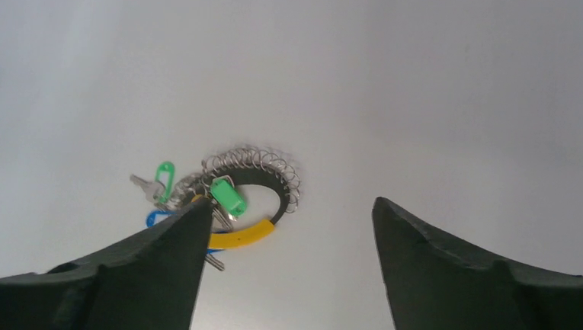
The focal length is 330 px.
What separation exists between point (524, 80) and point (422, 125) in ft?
0.399

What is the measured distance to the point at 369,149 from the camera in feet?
1.207

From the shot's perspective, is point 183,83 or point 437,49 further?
point 183,83

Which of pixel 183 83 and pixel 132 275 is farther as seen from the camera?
pixel 183 83

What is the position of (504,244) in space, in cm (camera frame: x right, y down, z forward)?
(21.8, 8.1, 32.9)

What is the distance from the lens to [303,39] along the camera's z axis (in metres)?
0.406

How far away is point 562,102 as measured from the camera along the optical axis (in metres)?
0.345

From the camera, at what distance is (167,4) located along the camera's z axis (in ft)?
1.462

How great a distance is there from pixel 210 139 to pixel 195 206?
28.1 cm

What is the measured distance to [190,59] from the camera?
424 mm

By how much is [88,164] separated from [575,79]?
577 millimetres

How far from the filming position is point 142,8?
0.450 meters

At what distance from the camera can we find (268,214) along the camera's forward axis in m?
0.371

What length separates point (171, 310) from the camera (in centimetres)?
10.2

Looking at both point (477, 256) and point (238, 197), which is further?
point (238, 197)

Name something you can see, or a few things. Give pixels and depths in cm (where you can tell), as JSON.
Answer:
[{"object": "green key tag", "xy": [229, 197], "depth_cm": 37.4}, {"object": "keyring", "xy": [257, 162]}, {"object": "yellow band", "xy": [241, 235]}]

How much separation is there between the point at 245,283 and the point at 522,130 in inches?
13.54

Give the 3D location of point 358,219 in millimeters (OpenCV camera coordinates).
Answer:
(73, 60, 356)
